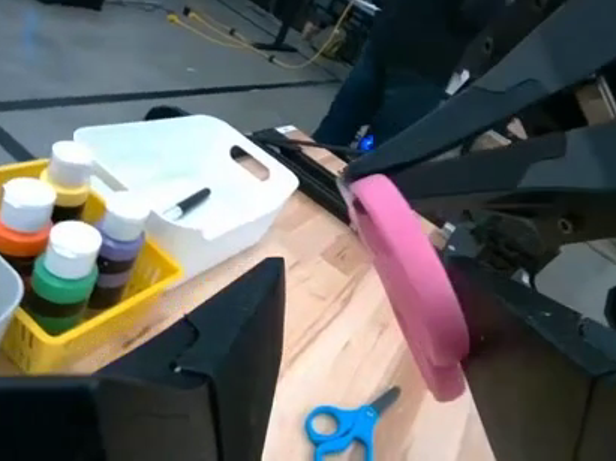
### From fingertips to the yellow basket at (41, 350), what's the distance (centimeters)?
25

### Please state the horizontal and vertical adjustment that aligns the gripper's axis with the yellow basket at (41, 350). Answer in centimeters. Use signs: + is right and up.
-17, -12

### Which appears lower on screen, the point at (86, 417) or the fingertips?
the point at (86, 417)

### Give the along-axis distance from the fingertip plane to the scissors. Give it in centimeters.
20

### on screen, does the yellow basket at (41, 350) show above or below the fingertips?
below

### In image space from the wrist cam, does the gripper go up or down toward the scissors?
down

